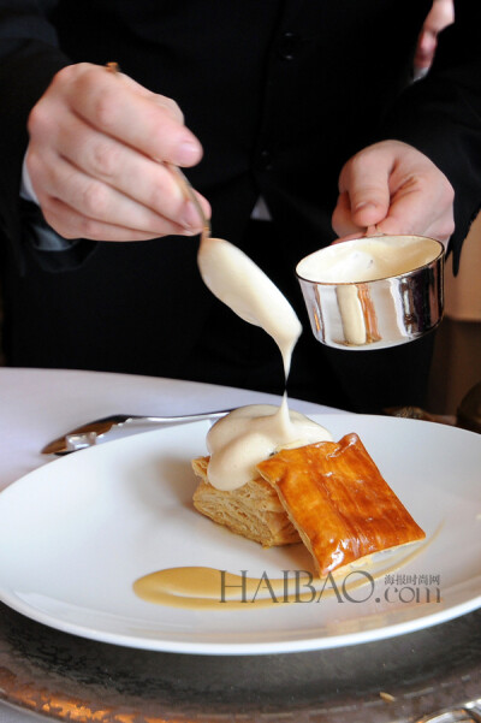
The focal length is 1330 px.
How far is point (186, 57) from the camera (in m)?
1.068
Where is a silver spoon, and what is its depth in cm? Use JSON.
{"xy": [118, 421], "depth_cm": 87.2}
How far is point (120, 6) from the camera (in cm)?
105.1
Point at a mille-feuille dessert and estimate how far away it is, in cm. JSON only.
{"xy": [315, 503], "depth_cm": 72.6}
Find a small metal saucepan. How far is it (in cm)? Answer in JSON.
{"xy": [374, 290], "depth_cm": 76.8}
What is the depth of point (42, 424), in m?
0.892
